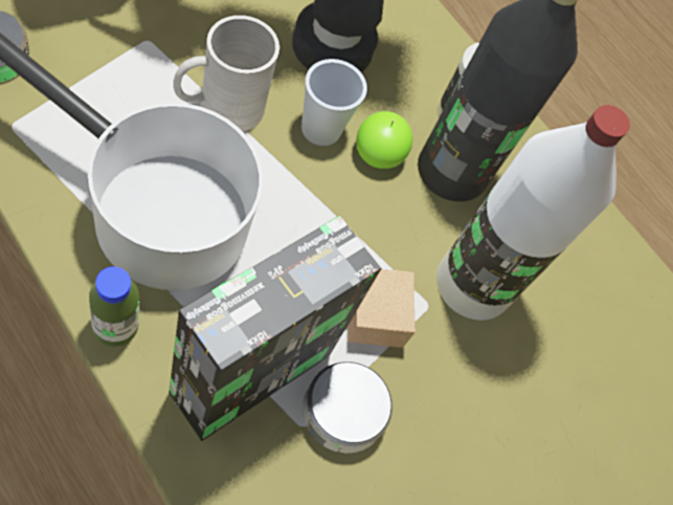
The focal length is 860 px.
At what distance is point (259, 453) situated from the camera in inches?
32.74

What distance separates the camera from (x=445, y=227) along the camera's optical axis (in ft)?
3.254

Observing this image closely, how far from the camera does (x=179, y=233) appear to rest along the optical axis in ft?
2.998

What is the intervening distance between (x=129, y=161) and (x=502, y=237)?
1.332ft

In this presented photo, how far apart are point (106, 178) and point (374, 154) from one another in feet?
0.969

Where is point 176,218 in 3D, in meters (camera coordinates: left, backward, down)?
(0.172, -0.921, -0.037)

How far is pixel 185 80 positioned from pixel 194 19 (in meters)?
0.094

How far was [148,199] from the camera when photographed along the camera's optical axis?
92.4 cm

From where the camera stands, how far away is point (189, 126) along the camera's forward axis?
906mm

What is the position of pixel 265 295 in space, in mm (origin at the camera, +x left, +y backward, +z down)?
(56, -674, 34)

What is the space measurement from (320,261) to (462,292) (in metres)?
0.261

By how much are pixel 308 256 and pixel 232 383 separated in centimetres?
12.2

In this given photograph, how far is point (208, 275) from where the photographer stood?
87.9cm

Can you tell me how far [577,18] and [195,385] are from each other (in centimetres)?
196.7

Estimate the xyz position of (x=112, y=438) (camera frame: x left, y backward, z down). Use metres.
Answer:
(0.425, -1.619, 0.353)

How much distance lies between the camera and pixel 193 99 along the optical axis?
3.160 ft

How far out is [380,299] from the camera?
88.2 centimetres

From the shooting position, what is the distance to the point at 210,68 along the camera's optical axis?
0.914m
